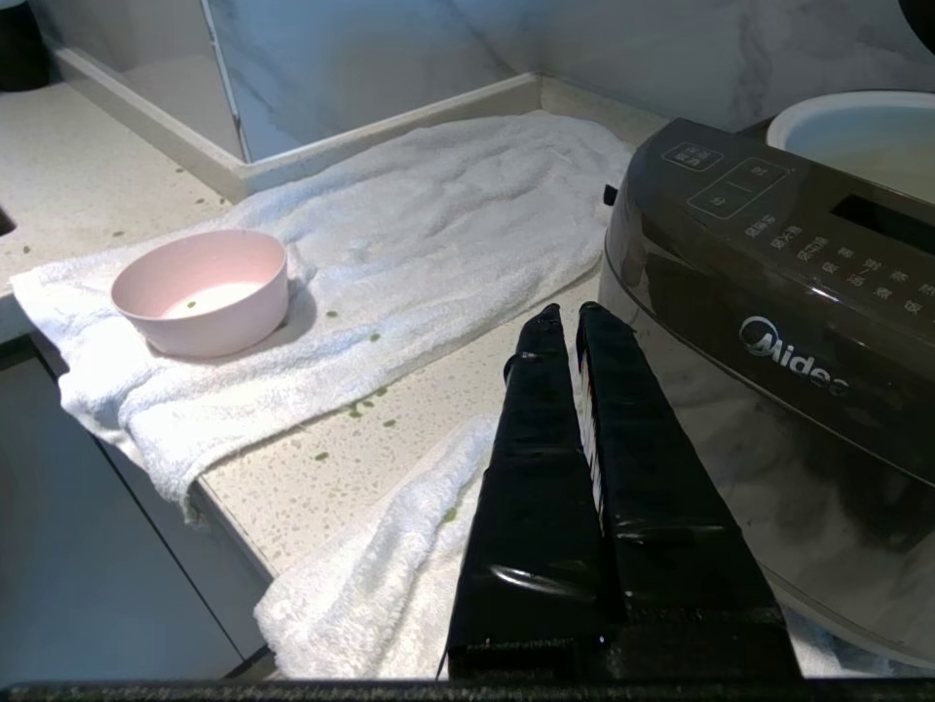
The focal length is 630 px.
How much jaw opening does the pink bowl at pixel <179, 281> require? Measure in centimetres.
I'd estimate 12.0 centimetres.
